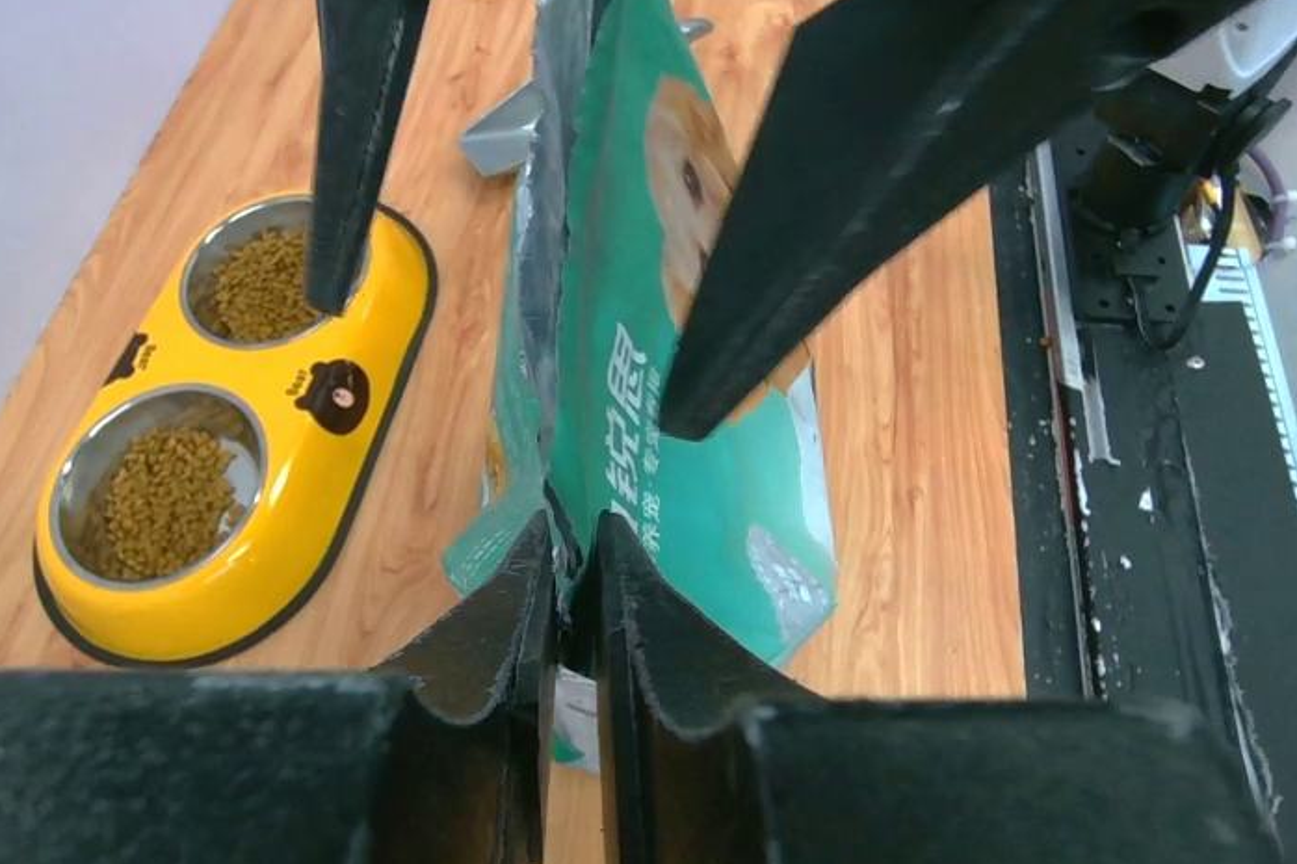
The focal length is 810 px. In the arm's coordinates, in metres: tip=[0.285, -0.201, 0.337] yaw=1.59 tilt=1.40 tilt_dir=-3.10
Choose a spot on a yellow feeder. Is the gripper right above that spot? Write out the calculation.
Yellow feeder: pixel (288, 398)
Where the gripper would land: (666, 760)
Error right in the picture ≈ -0.227 m
Error up in the picture ≈ 0.210 m
Picture right, in the arm's axes = (cos(yaw), sin(yaw)) = (cos(1.59), sin(1.59)) = (-0.019, 1.000)
Picture up, in the arm's axes = (-sin(yaw), cos(yaw)) = (-1.000, -0.019)
Move = error right · picture right + error up · picture up = -0.227 · (-0.019, 1.000) + 0.210 · (-1.000, -0.019) = (-0.206, -0.231) m
New position = tip + move = (0.285, -0.201) + (-0.206, -0.231) = (0.079, -0.432) m
Distance to move = √((-0.206)² + (-0.231)²) = 0.310 m
Lined up (within 0.02 m)? 0.310 ≥ 0.02, so no
